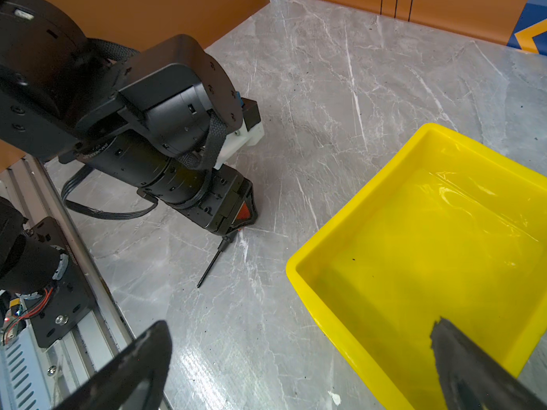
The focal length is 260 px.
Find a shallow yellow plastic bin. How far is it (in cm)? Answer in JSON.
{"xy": [462, 240], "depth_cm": 30.8}
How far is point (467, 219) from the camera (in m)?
0.320
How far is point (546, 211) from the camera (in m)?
0.262
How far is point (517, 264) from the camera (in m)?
0.285
